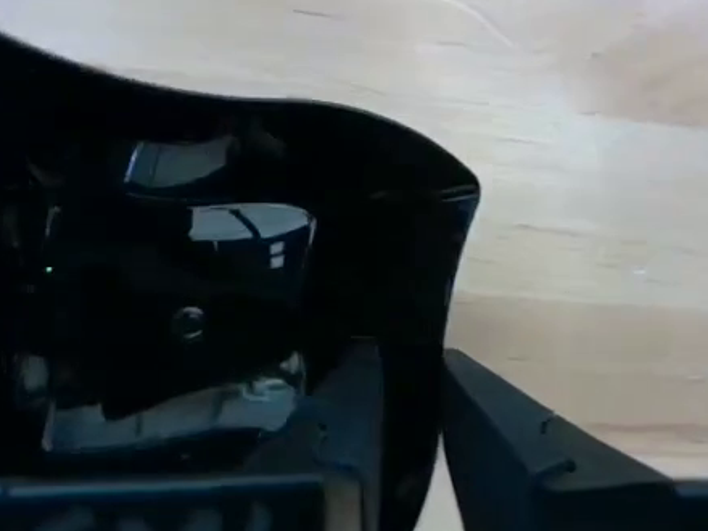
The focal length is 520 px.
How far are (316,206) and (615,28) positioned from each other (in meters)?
0.078

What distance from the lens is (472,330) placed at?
124 millimetres

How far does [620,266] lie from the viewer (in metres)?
0.123

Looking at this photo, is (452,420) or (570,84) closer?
(452,420)

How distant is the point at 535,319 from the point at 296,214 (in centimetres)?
6.2

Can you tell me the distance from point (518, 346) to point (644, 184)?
0.159 ft

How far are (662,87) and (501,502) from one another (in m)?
0.102

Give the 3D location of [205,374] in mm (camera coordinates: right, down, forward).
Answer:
(-33, 24, 115)

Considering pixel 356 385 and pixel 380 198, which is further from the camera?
pixel 380 198

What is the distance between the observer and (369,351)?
103 millimetres

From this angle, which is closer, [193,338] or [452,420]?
[452,420]

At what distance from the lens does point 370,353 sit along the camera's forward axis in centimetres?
10.1

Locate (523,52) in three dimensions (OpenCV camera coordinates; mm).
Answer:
(38, -48, 116)

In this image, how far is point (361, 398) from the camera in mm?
80

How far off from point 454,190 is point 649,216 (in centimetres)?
4.8

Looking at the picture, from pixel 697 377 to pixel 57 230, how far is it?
0.505ft

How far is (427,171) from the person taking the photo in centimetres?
11.7

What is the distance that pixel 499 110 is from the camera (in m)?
0.118

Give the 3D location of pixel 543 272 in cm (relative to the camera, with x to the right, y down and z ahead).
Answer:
(4.5, 0.2, 12.3)

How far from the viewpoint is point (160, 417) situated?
11.6 cm

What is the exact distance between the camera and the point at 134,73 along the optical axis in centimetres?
11.4
